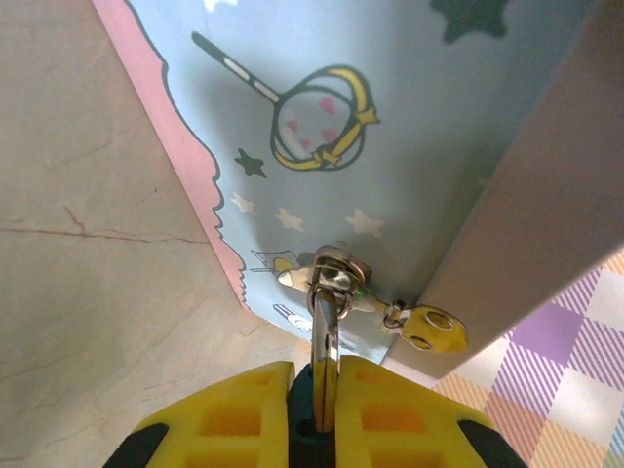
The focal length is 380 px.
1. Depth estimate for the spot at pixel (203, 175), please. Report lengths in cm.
8.0 cm
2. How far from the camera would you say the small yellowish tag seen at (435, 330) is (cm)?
7.8 cm
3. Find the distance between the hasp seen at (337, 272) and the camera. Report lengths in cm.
7.8 cm
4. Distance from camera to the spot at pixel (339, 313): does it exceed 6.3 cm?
Yes
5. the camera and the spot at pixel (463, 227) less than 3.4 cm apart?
No
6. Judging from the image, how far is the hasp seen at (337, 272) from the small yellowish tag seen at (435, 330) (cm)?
2.3 cm
